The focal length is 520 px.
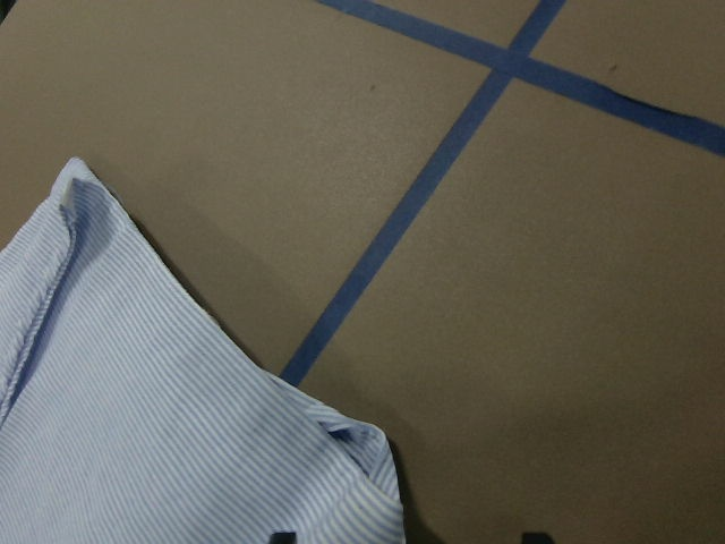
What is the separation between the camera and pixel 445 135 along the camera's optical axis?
0.720 ft

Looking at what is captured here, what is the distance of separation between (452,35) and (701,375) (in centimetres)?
16.7

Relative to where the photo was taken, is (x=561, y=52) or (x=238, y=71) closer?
(x=561, y=52)

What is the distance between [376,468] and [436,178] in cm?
11.5

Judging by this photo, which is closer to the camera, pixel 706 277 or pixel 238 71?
pixel 706 277

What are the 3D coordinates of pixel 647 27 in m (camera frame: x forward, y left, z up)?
(0.197, -0.107, 0.092)

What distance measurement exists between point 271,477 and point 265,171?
0.139m

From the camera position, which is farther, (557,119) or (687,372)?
(557,119)

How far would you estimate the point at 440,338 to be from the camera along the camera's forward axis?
0.195 metres

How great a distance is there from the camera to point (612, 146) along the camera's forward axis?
7.46 inches

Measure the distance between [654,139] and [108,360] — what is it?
25.1 cm

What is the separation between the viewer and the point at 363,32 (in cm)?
25.5

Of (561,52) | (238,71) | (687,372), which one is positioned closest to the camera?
(687,372)

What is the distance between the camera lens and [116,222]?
27.1cm

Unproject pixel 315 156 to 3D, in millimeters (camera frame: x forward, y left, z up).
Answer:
(245, 23, 53)

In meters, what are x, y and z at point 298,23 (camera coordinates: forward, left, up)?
(0.276, 0.034, 0.130)

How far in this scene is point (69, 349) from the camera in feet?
0.878

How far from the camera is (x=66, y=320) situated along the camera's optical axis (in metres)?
0.274

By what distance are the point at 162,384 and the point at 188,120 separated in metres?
0.146

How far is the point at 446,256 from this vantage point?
20.4cm

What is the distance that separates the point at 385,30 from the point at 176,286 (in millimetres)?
156

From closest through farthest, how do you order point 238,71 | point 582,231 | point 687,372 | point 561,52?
point 687,372 → point 582,231 → point 561,52 → point 238,71

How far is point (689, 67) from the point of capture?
0.186 meters
